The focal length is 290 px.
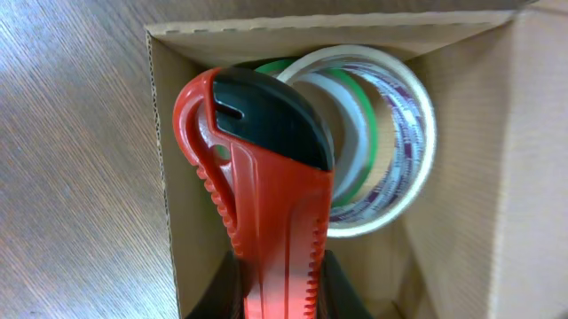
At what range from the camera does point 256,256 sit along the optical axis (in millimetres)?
78

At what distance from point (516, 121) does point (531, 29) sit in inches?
1.37

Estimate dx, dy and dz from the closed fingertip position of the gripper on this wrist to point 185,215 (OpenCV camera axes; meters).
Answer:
(-0.043, -0.009, 0.035)

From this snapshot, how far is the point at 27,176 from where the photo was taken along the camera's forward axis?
0.210 m

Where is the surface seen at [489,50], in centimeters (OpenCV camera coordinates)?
(8.8, -4.6, 12.0)

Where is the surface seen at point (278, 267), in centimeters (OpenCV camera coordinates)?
(-0.1, 3.0, 7.8)

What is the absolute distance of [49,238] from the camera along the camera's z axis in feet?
0.719

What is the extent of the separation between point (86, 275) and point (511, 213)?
28.0 cm

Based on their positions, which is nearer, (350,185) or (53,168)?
(350,185)

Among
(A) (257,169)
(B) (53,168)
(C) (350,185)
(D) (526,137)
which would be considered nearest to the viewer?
(A) (257,169)

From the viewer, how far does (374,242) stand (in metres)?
0.226

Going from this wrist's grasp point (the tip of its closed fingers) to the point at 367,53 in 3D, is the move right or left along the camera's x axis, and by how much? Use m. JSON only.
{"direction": "right", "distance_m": 0.040}

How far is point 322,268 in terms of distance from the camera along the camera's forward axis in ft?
0.256

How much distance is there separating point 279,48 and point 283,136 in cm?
7.5

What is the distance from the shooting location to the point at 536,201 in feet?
0.390

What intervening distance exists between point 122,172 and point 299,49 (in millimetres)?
160

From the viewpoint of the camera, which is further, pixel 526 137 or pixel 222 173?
pixel 526 137

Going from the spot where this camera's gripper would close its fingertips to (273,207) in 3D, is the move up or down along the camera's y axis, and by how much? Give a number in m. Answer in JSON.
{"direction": "up", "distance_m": 0.023}

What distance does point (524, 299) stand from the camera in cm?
12.8

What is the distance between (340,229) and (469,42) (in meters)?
0.107

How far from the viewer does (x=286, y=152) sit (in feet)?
0.224

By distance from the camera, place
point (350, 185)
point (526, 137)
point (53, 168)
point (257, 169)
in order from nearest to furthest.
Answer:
point (257, 169) → point (526, 137) → point (350, 185) → point (53, 168)

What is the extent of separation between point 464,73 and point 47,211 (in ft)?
0.940

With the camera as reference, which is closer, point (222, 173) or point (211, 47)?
point (222, 173)

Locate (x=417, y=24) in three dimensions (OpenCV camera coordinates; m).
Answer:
(0.051, -0.050, 0.107)

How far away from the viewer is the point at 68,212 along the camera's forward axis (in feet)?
0.708

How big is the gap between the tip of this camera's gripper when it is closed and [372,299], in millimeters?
177
